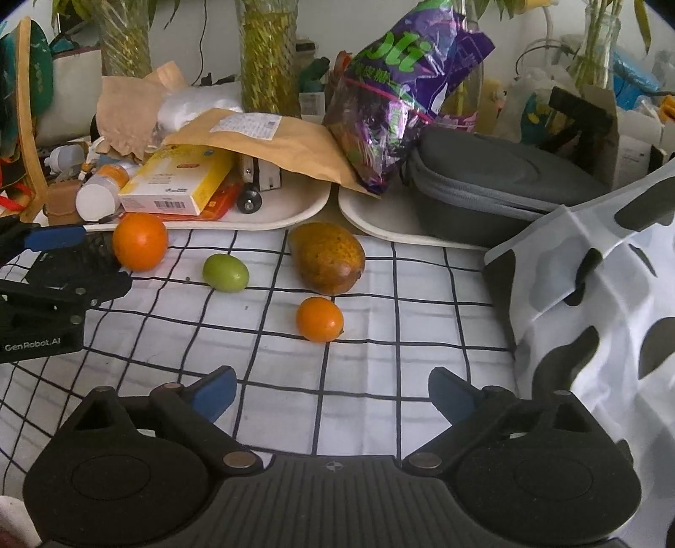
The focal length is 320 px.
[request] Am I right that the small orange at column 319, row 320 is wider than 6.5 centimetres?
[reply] Nope.
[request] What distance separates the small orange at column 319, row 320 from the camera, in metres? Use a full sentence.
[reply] The camera is separated from the small orange at column 319, row 320 by 0.196 metres.
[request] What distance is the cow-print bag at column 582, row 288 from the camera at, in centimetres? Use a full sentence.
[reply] The cow-print bag at column 582, row 288 has a depth from the camera of 15.7 centimetres.
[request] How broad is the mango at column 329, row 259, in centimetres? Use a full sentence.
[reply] The real-world width of the mango at column 329, row 259 is close to 5.0 centimetres.
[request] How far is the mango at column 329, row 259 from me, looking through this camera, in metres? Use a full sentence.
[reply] The mango at column 329, row 259 is at a depth of 0.215 metres.
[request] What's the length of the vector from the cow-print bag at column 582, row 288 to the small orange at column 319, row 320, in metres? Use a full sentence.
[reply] Between the cow-print bag at column 582, row 288 and the small orange at column 319, row 320, the distance is 0.174 metres.
